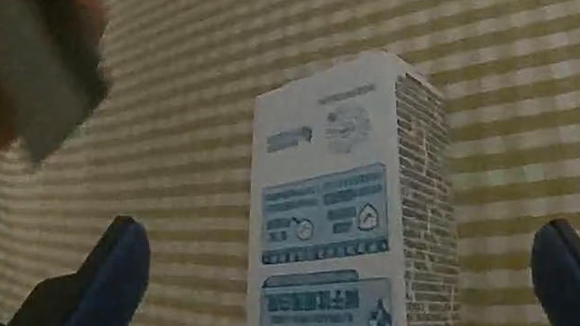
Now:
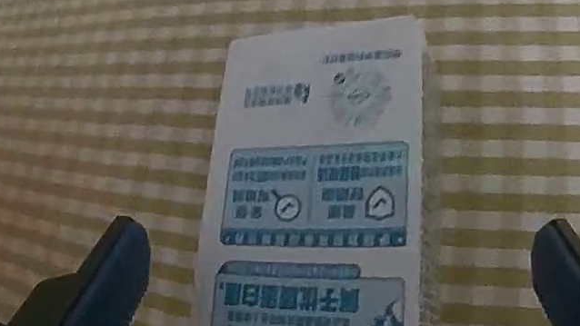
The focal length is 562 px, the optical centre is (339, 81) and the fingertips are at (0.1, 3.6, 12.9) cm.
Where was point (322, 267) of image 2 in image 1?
[331, 274]
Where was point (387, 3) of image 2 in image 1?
[396, 26]
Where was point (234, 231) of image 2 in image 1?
[270, 252]
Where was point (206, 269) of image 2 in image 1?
[255, 284]
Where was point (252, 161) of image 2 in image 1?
[277, 195]
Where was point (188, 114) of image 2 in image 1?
[235, 157]
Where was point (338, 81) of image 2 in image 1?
[331, 119]
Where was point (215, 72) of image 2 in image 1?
[250, 120]
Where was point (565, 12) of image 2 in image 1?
out of view
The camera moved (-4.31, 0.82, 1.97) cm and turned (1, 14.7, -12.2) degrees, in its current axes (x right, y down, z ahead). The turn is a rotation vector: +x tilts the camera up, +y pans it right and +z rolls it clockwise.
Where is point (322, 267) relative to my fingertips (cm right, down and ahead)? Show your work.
Match in image 1: (331, 274)
Lens distortion: small
Corrected for the turn = (331, 274) rotated by (-1, -14.7, 12.2) degrees = (139, 272)
Parallax in x = 139 - 322 = -183 px
Pixels from centre = 139 - 339 = -200 px
Depth = (focal length * move right - pixels from centre * move ahead) / parallax = (562 * (-4.31) - (-200) * 1.97) / (-183) = (-2422.22 - (-394)) / (-183) = -2028.22 / (-183) = 11.1 cm
Right of the camera = (x - centre x) * depth / focal length = (322 - 339) * 11.1 / 562 = -0.3 cm
Down from the camera = (y - centre y) * depth / focal length = (267 - 81) * 11.1 / 562 = 3.7 cm
From the fingertips = (right, down, depth) - fingertips = (-0.3, 3.7, 11.1) - (0.1, 3.6, 12.9) = (-0.4, 0.1, -1.8) cm
Between the fingers? yes
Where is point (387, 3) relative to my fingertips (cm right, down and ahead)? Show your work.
Match in image 1: (396, 26)
Lens distortion: small
Corrected for the turn = (396, 26) rotated by (-1, -14.7, 12.2) degrees = (261, 34)
Parallax in x = 261 - 387 = -126 px
Pixels from centre = 261 - 339 = -78 px
Depth = (focal length * move right - pixels from centre * move ahead) / parallax = (562 * (-4.31) - (-78) * 1.97) / (-126) = (-2422.22 - (-153.66)) / (-126) = -2268.56 / (-126) = 18.0 cm
Right of the camera = (x - centre x) * depth / focal length = (387 - 339) * 18.0 / 562 = 1.5 cm
Down from the camera = (y - centre y) * depth / focal length = (3 - 81) * 18.0 / 562 = -2.5 cm
From the fingertips = (right, down, depth) - fingertips = (1.5, -2.5, 18.0) - (0.1, 3.6, 12.9) = (1.4, -6.1, 5.1) cm
Between the fingers? no
